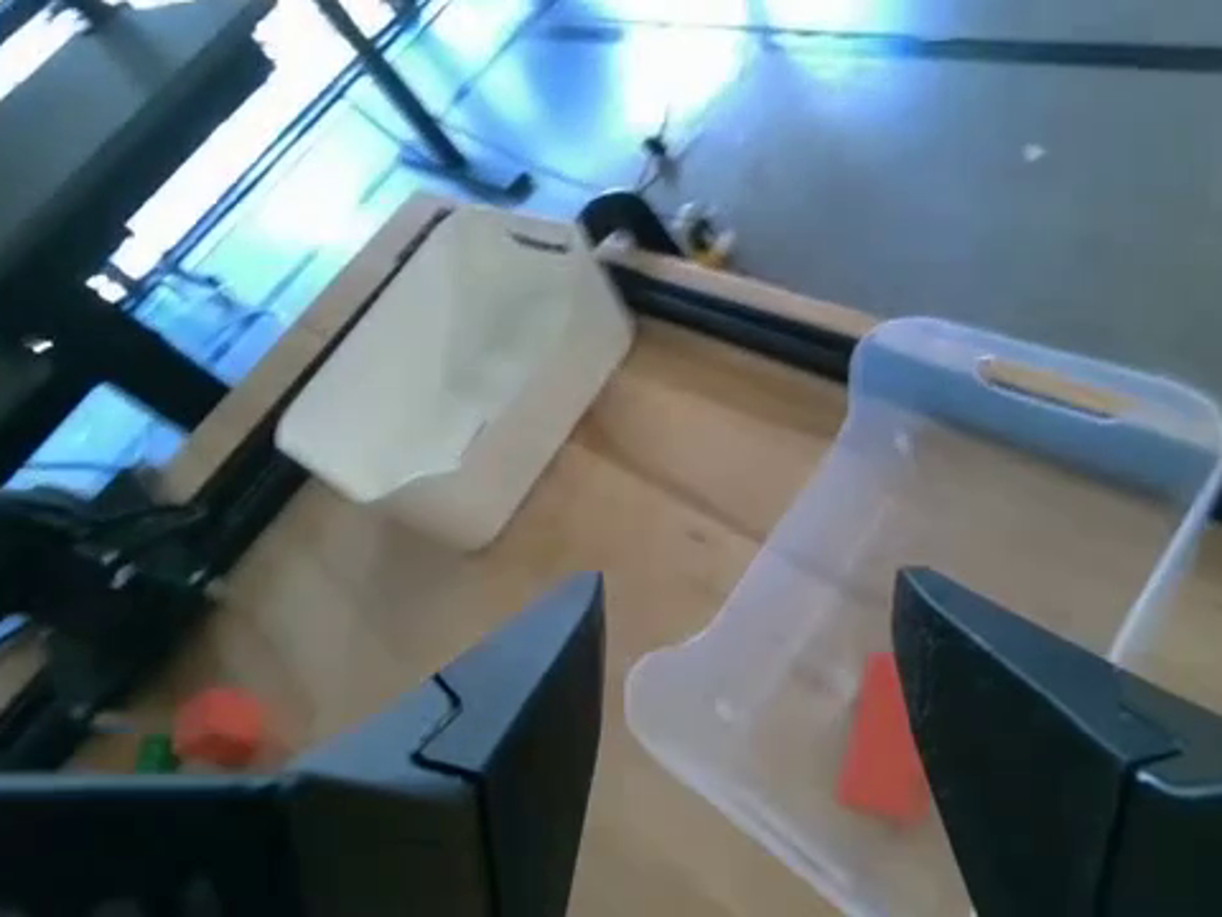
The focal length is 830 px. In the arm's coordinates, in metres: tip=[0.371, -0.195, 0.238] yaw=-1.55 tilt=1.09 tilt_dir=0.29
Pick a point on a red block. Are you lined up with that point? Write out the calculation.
Red block: pixel (882, 788)
Going straight down, the gripper lands at: (1032, 911)
Error right in the picture ≈ -0.044 m
Error up in the picture ≈ 0.046 m
Picture right, in the arm's axes = (cos(yaw), sin(yaw)) = (cos(-1.55), sin(-1.55)) = (0.021, -1.000)
Picture up, in the arm's axes = (-sin(yaw), cos(yaw)) = (1.000, 0.021)
Move = error right × picture right + error up × picture up = -0.044 × (0.021, -1.000) + 0.046 × (1.000, 0.021) = (0.045, 0.045) m
New position = tip + move = (0.371, -0.195) + (0.045, 0.045) = (0.416, -0.150) m
Distance to move = √(0.045² + 0.045²) = 0.064 m
Lined up (within 0.02 m)? 0.064 ≥ 0.02, so no
